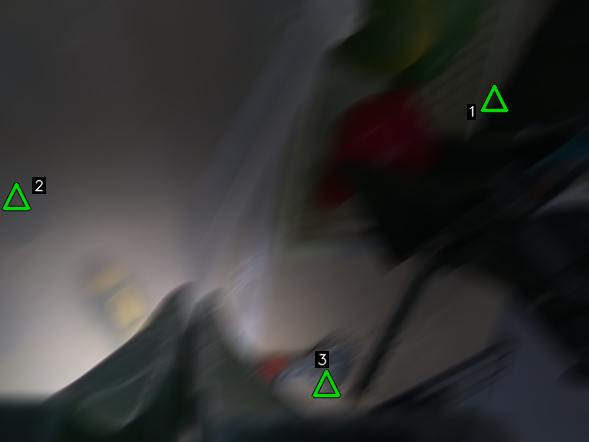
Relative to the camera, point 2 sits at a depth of 11.2 in.
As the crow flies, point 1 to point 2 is 21.5 in.
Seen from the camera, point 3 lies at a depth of 22.6 in.
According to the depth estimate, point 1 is 25.1 in from the camera.
